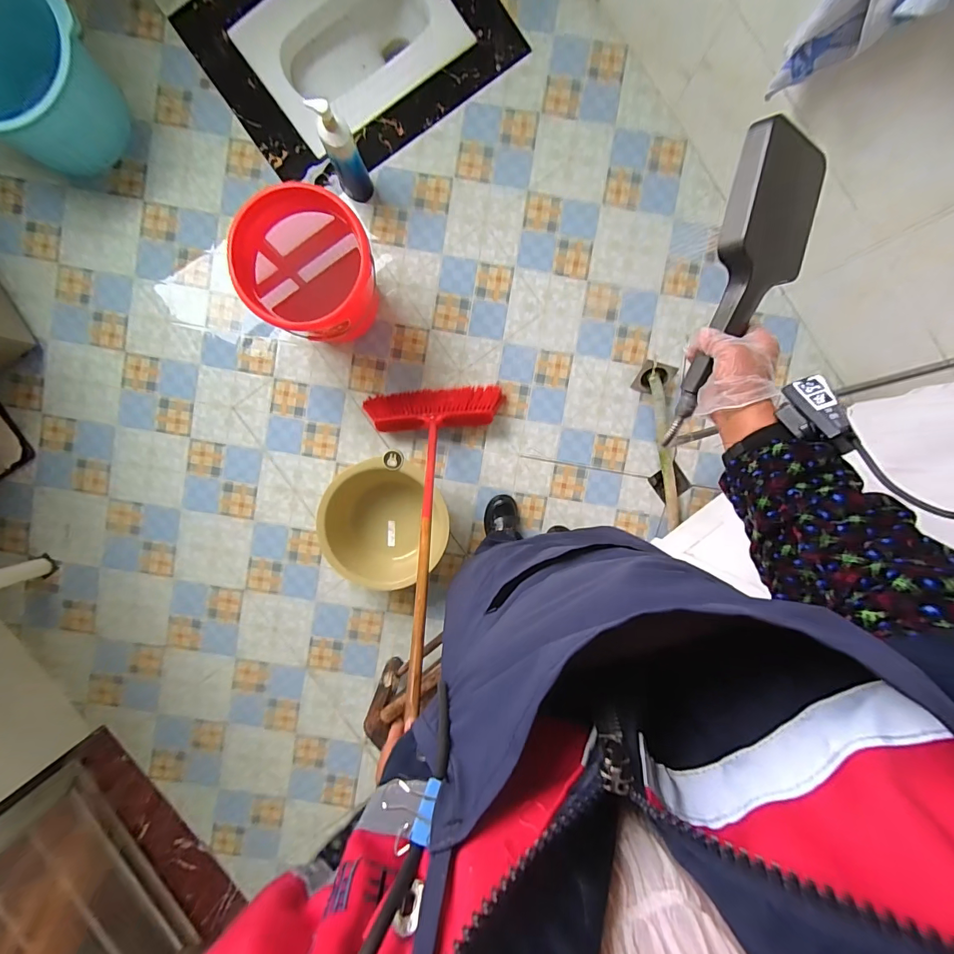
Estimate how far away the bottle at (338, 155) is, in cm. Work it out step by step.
Endpoints: (318, 97), (364, 203)
True size ~ 28.1 cm
Size in the image = sqrt((364 - 318)**2 + (203 - 97)**2) = 116 px
Focal length ~ 410 px
Depth = focal length * true size / size in the image = 410 * 28.1 / 116 = 99.3 cm
